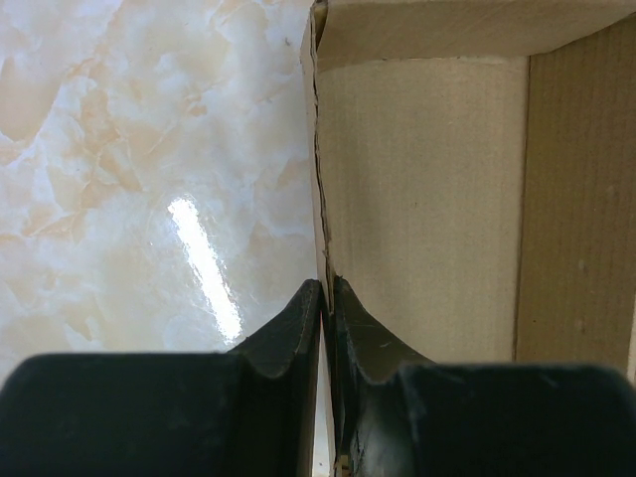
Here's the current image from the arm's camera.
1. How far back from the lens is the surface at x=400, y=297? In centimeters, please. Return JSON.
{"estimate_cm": 17.0}
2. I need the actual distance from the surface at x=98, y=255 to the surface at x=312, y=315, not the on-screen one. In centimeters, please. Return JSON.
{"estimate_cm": 12.3}
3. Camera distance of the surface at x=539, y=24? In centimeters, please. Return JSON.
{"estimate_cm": 11.9}
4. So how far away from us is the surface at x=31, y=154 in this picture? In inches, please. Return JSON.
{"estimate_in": 6.6}
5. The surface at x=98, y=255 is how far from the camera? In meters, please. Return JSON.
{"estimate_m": 0.177}
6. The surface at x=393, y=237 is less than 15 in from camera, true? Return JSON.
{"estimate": true}
